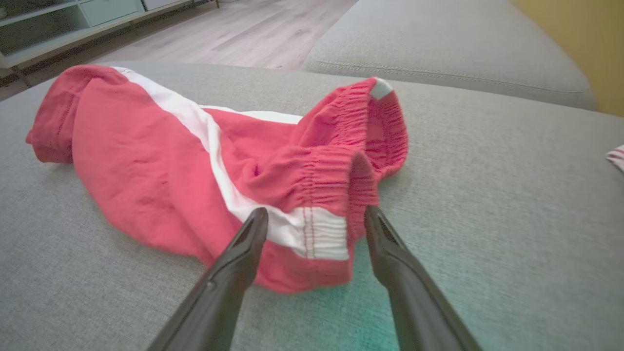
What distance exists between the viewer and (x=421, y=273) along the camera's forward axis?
0.072 meters

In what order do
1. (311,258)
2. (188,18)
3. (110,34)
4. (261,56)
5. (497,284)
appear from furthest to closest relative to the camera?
(188,18) → (110,34) → (261,56) → (497,284) → (311,258)

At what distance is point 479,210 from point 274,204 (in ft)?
0.439

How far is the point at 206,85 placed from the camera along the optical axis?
303 mm

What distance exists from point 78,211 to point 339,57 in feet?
1.524

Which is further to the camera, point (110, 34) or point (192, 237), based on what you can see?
point (110, 34)

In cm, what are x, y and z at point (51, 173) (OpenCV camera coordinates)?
(-23.0, -1.9, 20.1)

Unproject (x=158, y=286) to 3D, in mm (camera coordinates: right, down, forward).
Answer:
(-87, 52, 134)

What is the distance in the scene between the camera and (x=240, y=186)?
12.3 centimetres

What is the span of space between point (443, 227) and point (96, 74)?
30.9 cm

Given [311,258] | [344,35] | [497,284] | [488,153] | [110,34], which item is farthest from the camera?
[110,34]

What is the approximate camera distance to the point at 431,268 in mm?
131

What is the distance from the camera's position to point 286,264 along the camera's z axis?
0.108 m

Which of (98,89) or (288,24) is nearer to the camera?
(98,89)

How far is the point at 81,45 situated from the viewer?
66.75 inches

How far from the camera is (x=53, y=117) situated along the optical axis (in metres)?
0.183

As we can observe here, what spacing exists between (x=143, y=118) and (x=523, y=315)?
279mm

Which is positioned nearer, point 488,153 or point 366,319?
point 366,319

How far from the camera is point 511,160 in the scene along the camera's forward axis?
18.5 centimetres

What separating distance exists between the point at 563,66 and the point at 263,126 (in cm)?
57.0

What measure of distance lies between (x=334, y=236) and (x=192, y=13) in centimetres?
309.5

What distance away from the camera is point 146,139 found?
0.573ft

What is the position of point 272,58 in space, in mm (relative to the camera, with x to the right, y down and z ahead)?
(-234, -795, 1388)
